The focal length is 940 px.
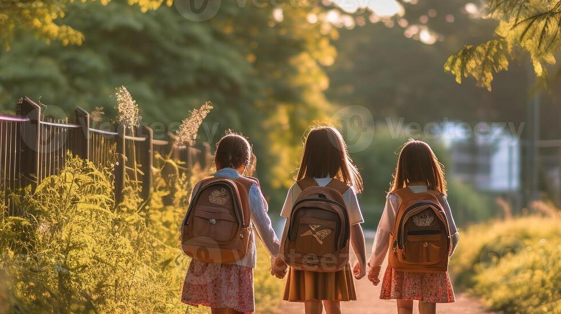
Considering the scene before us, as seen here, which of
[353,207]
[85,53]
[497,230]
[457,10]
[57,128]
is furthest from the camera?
[457,10]

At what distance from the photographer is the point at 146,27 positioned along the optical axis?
926 inches

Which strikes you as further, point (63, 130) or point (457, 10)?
point (457, 10)

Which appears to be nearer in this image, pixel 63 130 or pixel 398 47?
pixel 63 130

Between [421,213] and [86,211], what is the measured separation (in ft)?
8.14

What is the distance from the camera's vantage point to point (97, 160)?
868cm

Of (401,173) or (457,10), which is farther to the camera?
(457,10)

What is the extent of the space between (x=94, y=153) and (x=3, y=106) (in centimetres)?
1299

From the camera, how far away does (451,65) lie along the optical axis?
6890mm

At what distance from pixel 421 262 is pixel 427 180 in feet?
2.01

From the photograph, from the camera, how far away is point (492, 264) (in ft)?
47.9

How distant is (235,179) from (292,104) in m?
21.1

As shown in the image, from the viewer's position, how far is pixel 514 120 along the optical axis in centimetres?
5399

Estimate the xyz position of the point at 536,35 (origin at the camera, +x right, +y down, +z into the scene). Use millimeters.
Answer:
(1807, -856, 6570)

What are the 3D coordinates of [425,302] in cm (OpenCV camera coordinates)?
(103, 103, 662)

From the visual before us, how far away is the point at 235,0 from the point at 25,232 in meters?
19.8

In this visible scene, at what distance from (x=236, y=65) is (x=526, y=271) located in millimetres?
14118

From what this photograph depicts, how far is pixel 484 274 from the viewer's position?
14.2 meters

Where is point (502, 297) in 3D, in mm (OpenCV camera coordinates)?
(2784, 1759, 11715)

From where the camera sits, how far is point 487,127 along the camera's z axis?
56068mm

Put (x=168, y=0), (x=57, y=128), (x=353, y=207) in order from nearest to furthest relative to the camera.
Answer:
1. (x=353, y=207)
2. (x=57, y=128)
3. (x=168, y=0)

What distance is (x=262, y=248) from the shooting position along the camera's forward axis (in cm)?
1411

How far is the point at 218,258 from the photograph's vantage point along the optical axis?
20.8ft
